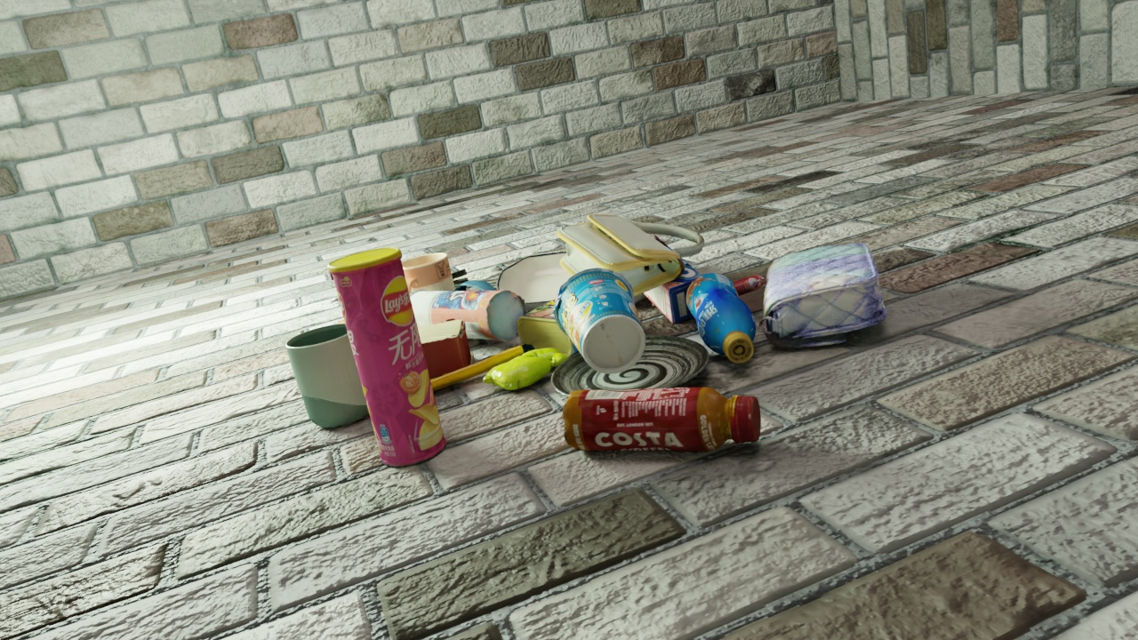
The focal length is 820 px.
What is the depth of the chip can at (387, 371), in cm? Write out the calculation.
Edges: (363, 250), (416, 463)
Actual size parallel to the image plane ≈ 22.0 cm
Size in pixels = √((416 - 363)² + (463 - 250)²) = 219 px
Depth = focal length × actual size / size in pixels = 820 × 22.0 / 219 = 82.4 cm
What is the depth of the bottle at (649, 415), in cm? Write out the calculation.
Edges: (563, 419), (761, 419)
Actual size parallel to the image plane ≈ 17.9 cm
Size in pixels = 761 - 563 = 198 px
Depth = focal length × actual size / size in pixels = 820 × 17.9 / 198 = 74.1 cm
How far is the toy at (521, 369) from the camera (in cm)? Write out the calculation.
Edges: (492, 384), (562, 352)
Actual size parallel to the image plane ≈ 9.2 cm
Size in pixels = √((562 - 492)² + (384 - 352)²) = 77 px
Depth = focal length × actual size / size in pixels = 820 × 9.2 / 77 = 98.0 cm
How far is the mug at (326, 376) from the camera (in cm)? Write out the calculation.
Edges: (314, 329), (341, 426)
Actual size parallel to the image plane ≈ 12.1 cm
Size in pixels = √((341 - 314)² + (426 - 329)²) = 101 px
Depth = focal length × actual size / size in pixels = 820 × 12.1 / 101 = 98.2 cm
